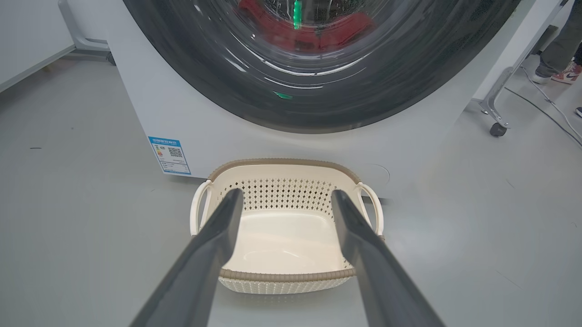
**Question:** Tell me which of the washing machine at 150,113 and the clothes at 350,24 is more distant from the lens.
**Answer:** washing machine

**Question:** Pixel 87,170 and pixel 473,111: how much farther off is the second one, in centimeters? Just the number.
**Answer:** 48.0

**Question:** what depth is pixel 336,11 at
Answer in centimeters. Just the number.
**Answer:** 33.0

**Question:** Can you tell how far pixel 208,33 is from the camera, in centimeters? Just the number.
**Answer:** 29.2

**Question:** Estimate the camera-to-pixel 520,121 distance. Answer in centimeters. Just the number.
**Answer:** 100.8

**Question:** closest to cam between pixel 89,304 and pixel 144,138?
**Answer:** pixel 89,304

